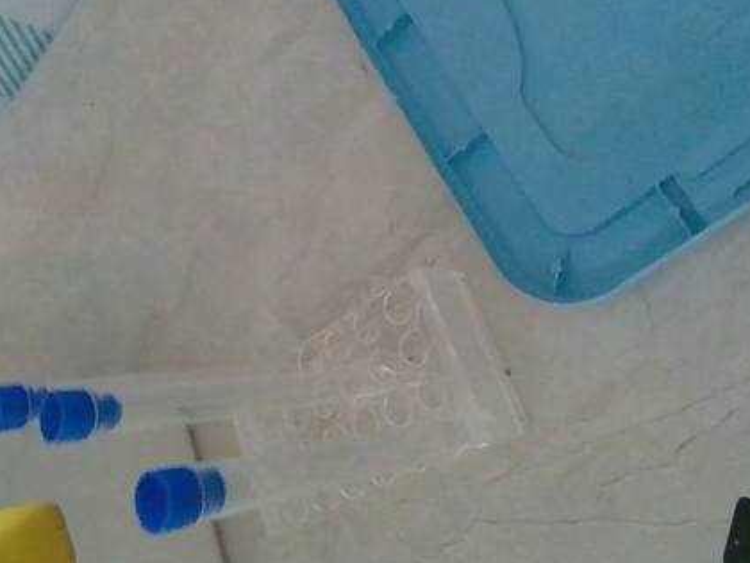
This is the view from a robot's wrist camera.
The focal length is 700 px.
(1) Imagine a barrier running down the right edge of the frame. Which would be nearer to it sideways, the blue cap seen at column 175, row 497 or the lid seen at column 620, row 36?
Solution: the lid
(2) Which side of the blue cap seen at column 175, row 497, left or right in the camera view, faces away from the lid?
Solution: left
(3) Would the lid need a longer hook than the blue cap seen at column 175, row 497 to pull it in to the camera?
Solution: yes
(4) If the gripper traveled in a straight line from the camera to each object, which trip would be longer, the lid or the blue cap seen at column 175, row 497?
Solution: the lid
